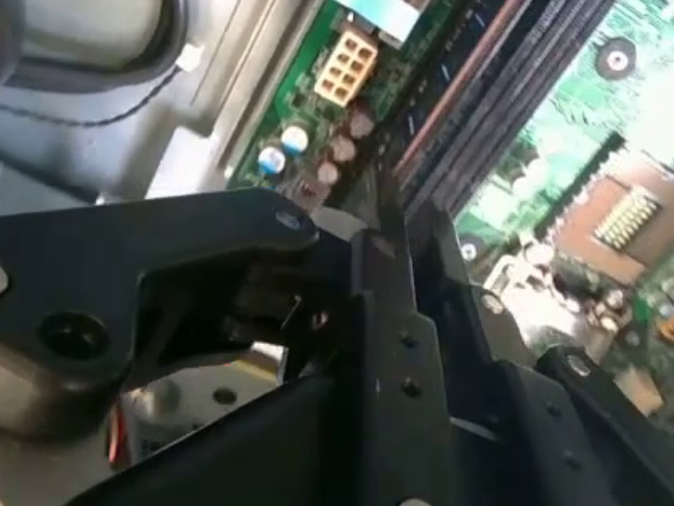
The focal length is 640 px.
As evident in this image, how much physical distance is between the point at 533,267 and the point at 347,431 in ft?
0.489

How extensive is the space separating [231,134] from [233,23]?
0.110ft

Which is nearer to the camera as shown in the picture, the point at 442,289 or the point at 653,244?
the point at 442,289

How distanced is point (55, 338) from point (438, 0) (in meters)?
0.138

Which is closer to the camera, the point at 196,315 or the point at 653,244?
the point at 196,315

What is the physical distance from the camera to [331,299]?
10.9 cm

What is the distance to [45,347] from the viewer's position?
66 millimetres

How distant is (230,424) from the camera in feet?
0.248

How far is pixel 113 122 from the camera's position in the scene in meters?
0.208

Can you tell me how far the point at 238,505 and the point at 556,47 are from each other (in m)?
0.149

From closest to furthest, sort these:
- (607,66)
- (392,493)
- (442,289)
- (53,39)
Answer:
(392,493)
(442,289)
(607,66)
(53,39)

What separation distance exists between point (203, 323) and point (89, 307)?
0.029 metres

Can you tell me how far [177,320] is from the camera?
95mm

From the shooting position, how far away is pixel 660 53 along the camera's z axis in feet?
0.569

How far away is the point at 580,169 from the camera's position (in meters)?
0.193

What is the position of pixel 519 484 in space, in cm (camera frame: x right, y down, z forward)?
(2.3, 2.9, 7.8)

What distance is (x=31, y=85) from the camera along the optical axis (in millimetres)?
193

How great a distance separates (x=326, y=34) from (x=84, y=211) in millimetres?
108

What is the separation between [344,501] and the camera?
0.066m

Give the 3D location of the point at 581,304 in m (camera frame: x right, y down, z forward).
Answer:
(0.085, 0.018, 0.216)

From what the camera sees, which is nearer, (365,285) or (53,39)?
(365,285)

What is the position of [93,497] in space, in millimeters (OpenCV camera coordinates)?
(-23, 23, 61)

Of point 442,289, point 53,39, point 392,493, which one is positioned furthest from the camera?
point 53,39
